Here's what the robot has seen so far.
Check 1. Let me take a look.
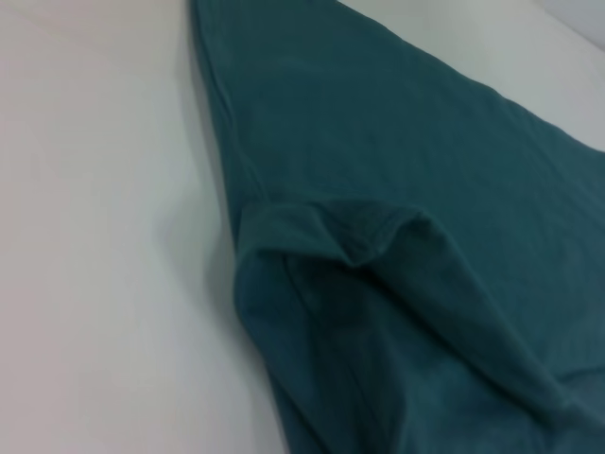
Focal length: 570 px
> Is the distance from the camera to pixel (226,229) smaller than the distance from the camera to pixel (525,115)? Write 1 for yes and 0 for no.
1
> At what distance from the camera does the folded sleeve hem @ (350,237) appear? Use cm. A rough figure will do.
About 24cm from the camera.
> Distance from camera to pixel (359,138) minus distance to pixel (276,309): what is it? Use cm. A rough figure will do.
13cm farther.
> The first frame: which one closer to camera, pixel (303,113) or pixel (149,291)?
That's pixel (149,291).
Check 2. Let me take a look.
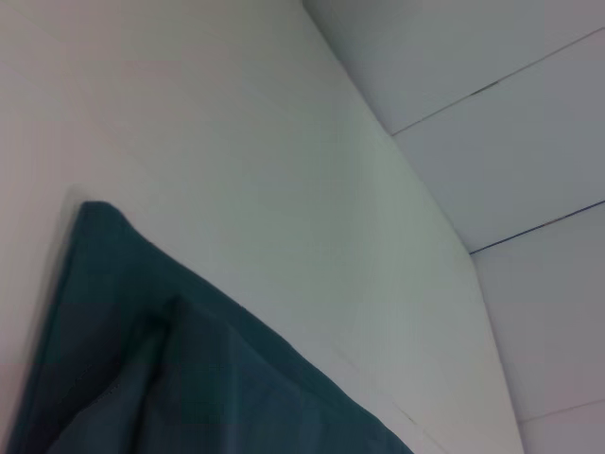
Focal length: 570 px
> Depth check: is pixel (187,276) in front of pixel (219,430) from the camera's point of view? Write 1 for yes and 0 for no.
0
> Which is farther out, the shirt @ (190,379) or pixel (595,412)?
Farther: pixel (595,412)
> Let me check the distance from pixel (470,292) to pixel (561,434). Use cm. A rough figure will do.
28cm or so.
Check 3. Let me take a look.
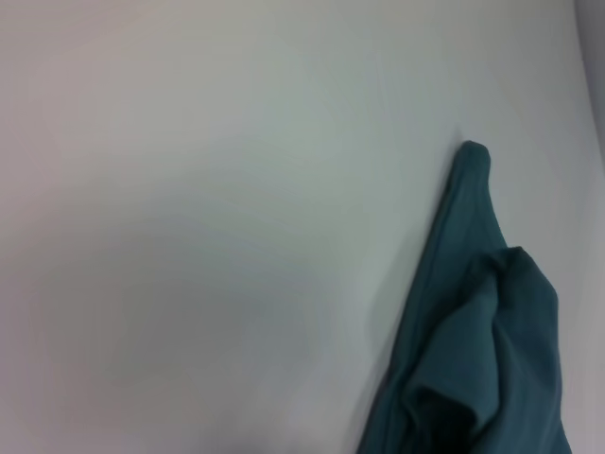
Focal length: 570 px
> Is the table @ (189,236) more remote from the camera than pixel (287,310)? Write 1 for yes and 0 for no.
0
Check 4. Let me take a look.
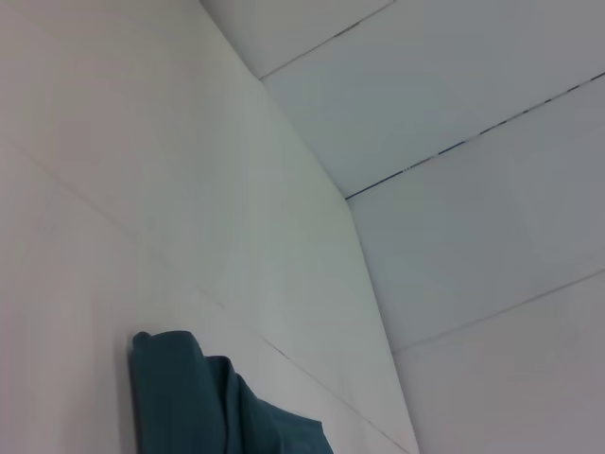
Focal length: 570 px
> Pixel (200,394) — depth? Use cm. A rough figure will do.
Close to 35cm.
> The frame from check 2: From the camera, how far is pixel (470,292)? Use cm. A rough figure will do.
The depth is 109cm.
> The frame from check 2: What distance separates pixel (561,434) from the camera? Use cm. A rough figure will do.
Roughly 96cm.
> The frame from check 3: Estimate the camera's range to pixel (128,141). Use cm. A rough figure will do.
Depth: 13cm.
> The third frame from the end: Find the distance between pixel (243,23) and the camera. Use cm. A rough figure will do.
That's 62cm.
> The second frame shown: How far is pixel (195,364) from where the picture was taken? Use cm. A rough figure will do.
Roughly 28cm.
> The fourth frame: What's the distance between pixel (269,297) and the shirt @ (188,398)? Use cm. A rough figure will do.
28cm
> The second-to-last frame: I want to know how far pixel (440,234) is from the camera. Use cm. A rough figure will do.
I'd say 29cm.
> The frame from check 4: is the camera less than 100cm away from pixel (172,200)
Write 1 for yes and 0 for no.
1
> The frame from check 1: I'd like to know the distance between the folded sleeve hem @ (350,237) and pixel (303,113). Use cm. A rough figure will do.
Around 14cm, point to point.
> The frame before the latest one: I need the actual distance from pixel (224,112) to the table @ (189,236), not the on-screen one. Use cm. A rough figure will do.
~4cm
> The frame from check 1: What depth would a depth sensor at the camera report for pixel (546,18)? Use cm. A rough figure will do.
It's roughly 91cm from the lens.
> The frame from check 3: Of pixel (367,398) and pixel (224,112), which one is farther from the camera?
The more distant is pixel (367,398).
